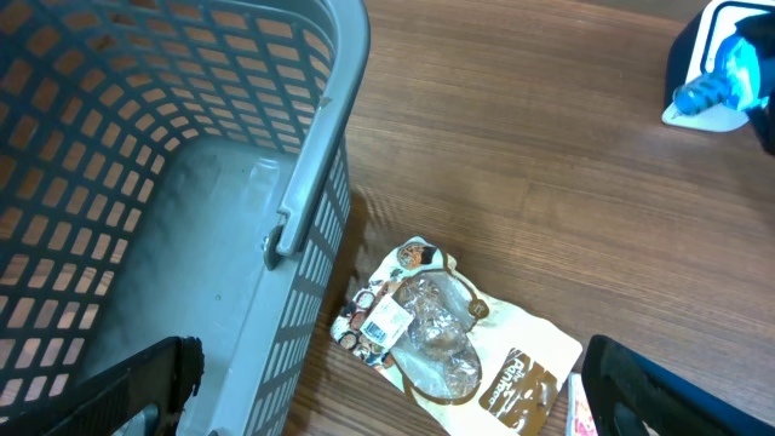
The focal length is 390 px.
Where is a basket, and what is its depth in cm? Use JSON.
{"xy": [160, 246], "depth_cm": 45.9}
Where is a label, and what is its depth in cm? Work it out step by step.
Location: (385, 325)
Edges: (373, 340), (400, 306)
Apparent span = √((400 − 373)² + (340 − 306)²) = 43 px
Physical span ≈ 4.6 cm
Distance = focal length × physical span / apparent span = 390 × 4.6 / 43 = 41.7 cm
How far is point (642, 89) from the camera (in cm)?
50.2
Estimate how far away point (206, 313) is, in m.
0.44
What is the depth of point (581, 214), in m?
0.46
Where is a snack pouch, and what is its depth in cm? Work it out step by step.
Location: (477, 359)
Edges: (365, 288), (549, 410)
Apparent span = √((549 − 365)² + (410 − 288)²) = 221 px
Physical span ≈ 22.5 cm
Distance = focal length × physical span / apparent span = 390 × 22.5 / 221 = 39.7 cm
